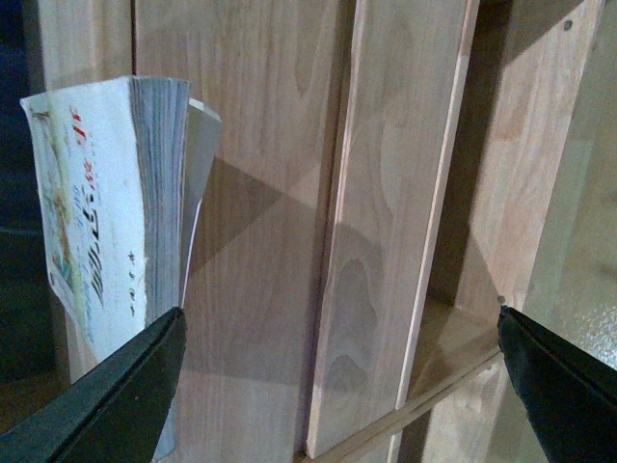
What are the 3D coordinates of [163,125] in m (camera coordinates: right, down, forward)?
(-0.046, -0.035, 0.122)

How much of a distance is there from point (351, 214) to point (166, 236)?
21.8cm

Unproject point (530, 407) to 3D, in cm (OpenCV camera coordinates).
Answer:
(5.1, 4.0, 8.8)

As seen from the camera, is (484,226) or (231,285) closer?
(231,285)

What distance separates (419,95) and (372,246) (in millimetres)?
145

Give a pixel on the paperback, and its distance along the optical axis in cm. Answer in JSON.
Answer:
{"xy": [100, 223], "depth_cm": 16.7}

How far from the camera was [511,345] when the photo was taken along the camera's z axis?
0.311 feet

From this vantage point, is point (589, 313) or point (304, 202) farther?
point (589, 313)

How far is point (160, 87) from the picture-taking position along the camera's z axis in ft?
0.387

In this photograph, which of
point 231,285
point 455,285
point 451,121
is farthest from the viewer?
point 455,285

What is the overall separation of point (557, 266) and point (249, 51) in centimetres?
64.2

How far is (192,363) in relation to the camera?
0.847ft

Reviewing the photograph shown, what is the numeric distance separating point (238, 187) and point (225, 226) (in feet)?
0.086

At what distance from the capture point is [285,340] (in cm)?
31.7

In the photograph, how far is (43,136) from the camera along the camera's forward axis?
0.221 metres

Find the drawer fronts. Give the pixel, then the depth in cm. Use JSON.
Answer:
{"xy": [386, 192], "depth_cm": 35.4}

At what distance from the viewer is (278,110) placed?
0.252 m

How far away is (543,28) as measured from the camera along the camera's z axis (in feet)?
2.014

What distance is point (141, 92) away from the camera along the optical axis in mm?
115
